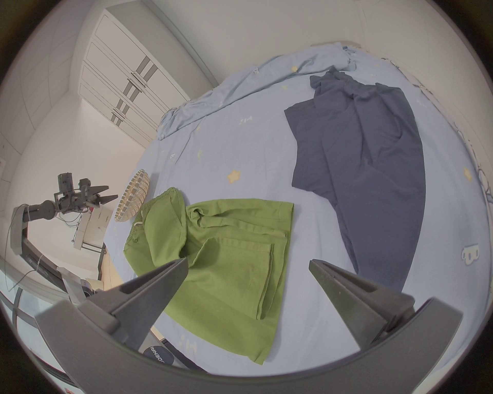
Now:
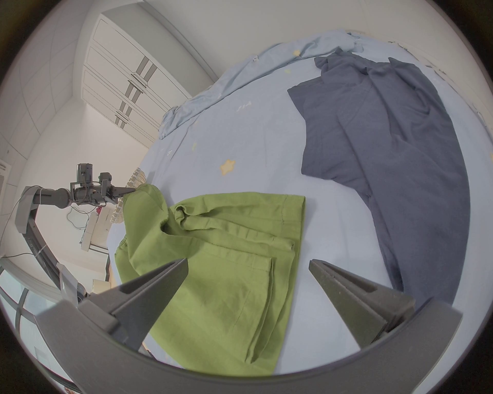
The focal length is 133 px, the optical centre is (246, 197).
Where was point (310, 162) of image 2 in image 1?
[298, 178]
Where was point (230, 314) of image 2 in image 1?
[245, 283]
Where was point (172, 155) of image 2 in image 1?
[176, 159]
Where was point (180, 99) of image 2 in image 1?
[179, 101]
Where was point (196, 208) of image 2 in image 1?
[210, 210]
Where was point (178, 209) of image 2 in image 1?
[195, 211]
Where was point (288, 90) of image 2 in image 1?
[285, 110]
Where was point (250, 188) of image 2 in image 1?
[254, 195]
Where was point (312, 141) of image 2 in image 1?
[300, 161]
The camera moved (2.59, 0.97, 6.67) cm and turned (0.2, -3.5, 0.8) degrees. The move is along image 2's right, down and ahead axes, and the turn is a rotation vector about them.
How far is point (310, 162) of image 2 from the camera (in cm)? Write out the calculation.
Match in image 1: (298, 178)
Lens distortion: too large to triangulate
Estimated depth ≈ 15.4 cm
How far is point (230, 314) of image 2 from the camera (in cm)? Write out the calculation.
Match in image 1: (245, 283)
Lens distortion: too large to triangulate
Estimated depth ≈ 10.4 cm
